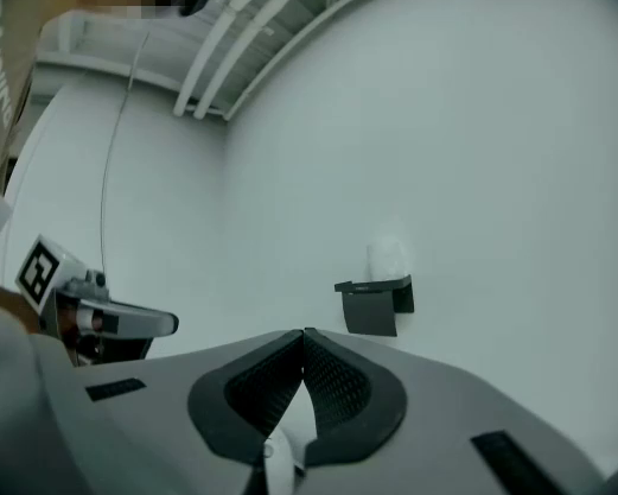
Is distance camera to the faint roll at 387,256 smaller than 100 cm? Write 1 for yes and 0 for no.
1

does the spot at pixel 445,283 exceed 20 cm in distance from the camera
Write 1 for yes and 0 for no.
1

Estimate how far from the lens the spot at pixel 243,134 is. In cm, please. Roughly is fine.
111 cm

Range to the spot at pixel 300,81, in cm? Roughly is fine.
74 cm

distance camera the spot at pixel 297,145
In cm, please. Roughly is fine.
72 cm

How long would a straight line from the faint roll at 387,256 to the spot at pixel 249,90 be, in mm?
1457 mm

